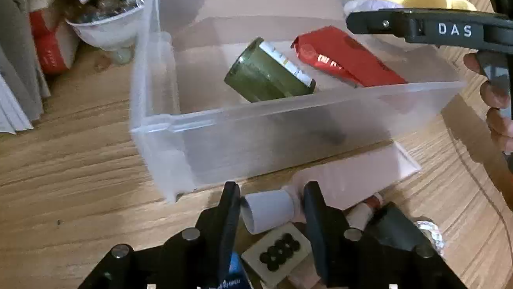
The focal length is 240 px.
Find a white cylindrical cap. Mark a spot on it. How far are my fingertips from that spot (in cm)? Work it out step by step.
Where the fingertips would meet: pixel (272, 191), depth ≈ 13.1 cm
White cylindrical cap: pixel (267, 210), depth ≈ 11.8 cm
Forward = object depth − fingertip depth = 11.8 − 13.1 = -1.3 cm
Right of the fingertips ≈ -0.2 cm
Down from the fingertips ≈ 0.7 cm
Total distance = √(forward² + right² + down²) = √((-1.3)² + (-0.2)² + 0.7²) = 1.5 cm
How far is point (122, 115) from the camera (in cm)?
16.6
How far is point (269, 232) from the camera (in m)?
0.12
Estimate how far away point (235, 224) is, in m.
0.10
